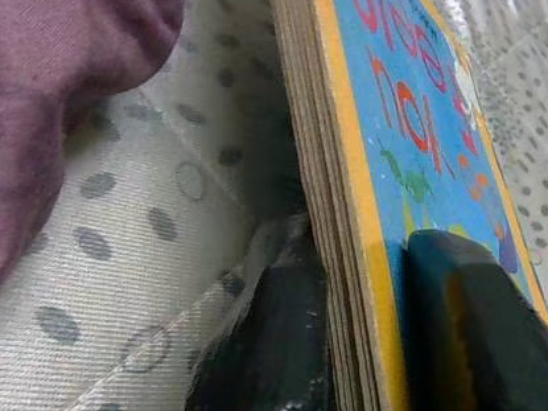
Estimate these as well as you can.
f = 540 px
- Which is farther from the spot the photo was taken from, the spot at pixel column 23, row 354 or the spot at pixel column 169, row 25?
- The spot at pixel column 169, row 25
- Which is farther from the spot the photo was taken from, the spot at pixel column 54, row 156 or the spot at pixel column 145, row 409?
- The spot at pixel column 145, row 409
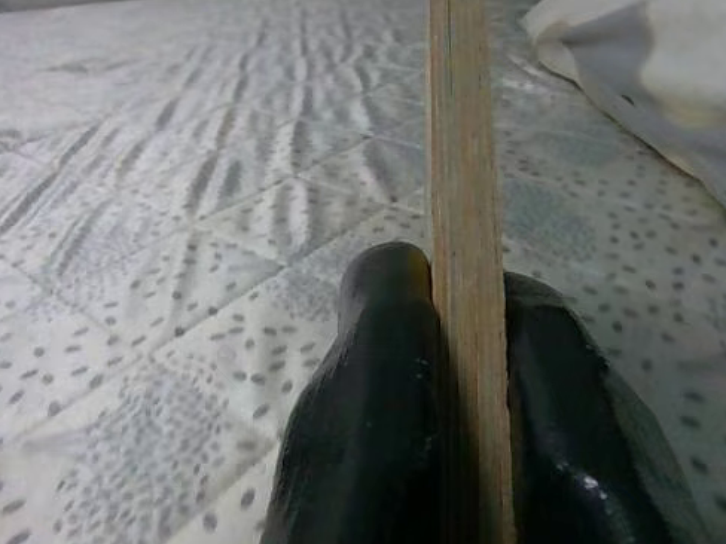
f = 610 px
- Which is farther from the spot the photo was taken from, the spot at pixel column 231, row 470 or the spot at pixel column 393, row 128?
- The spot at pixel column 393, row 128
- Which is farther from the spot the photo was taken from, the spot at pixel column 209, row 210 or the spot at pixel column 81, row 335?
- The spot at pixel column 209, row 210
